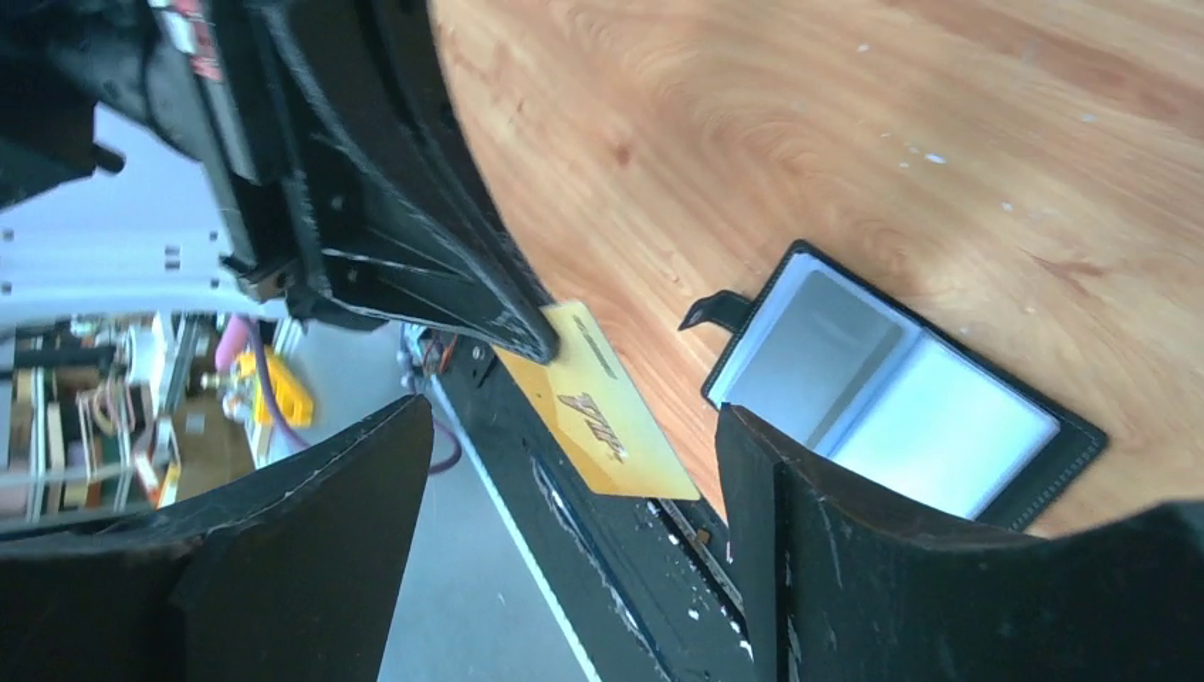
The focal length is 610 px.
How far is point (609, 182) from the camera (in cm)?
41.9
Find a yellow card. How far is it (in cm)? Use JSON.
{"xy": [582, 394], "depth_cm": 20.8}
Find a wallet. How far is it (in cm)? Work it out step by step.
Pixel: (842, 368)
Opposite edges: (714, 295), (1045, 506)
Apparent span = sqrt((1045 - 714)^2 + (506 - 295)^2) = 393 px
True span ≈ 17.4 cm
Depth = focal length * true span / apparent span = 610 * 17.4 / 393 = 27.0 cm
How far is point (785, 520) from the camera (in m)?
0.092
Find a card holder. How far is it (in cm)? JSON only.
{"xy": [1076, 444], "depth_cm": 22.9}
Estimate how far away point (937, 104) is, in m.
0.274
